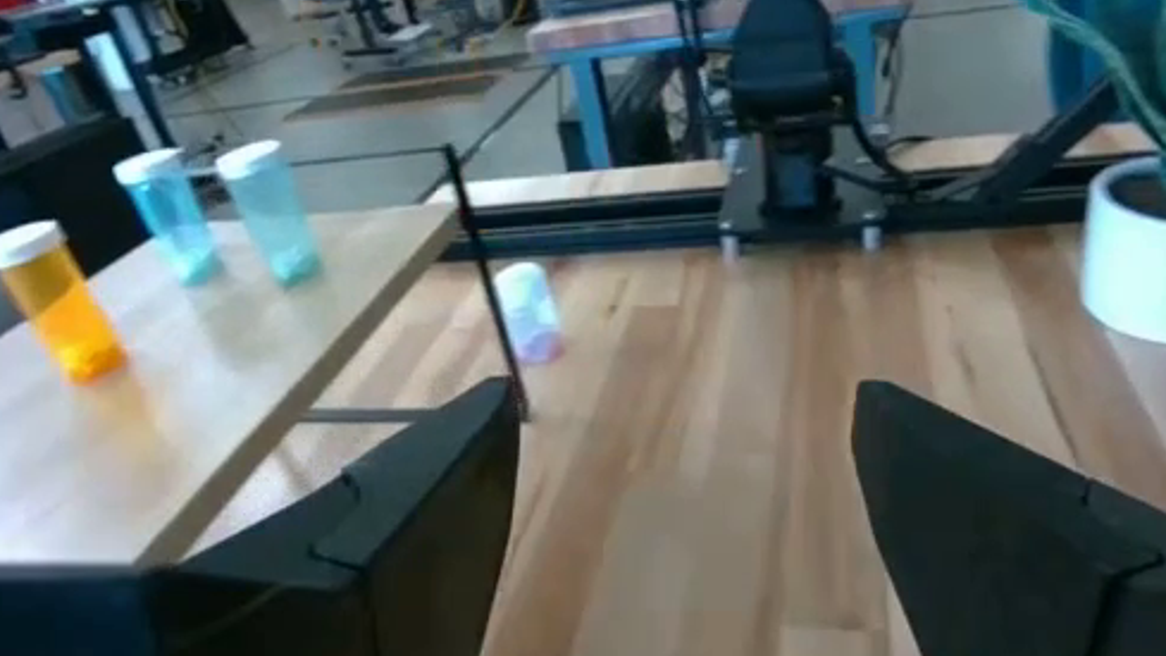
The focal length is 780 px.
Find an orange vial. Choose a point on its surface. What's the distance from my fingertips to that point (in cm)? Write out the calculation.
Where the fingertips would meet: at (704, 418), depth ≈ 11.0 cm
Orange vial: at (25, 254), depth ≈ 29.4 cm
Forward = object depth − fingertip depth = 29.4 − 11.0 = 18.4 cm
Right of the fingertips ≈ -24.4 cm
Down from the fingertips ≈ -3.0 cm
Distance = √(forward² + right² + down²) = √(18.4² + (-24.4)² + (-3.0)²) = 30.7 cm
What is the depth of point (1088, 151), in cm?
61.9
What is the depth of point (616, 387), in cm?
49.8
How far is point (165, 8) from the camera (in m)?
4.359
